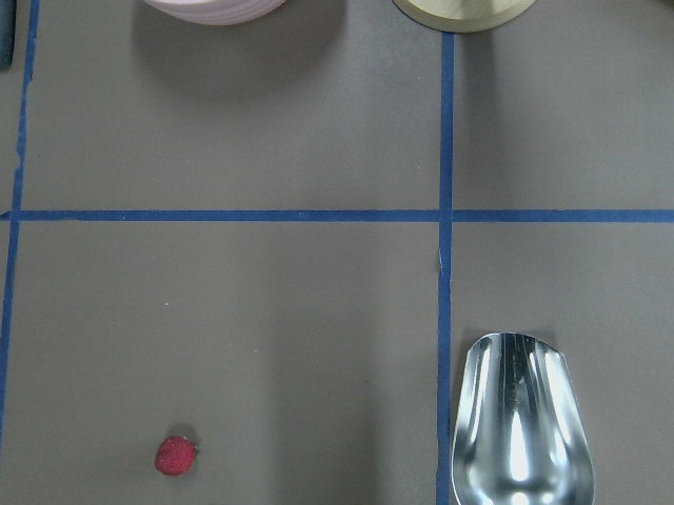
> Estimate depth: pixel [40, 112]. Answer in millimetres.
approx. 467 millimetres
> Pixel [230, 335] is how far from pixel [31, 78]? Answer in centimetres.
approx. 32.1 centimetres
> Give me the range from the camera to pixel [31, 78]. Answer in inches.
approx. 18.6 inches
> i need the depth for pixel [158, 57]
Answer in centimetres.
approx. 45.2 centimetres
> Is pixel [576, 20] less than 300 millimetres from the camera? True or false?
false
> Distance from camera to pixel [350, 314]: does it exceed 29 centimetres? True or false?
true
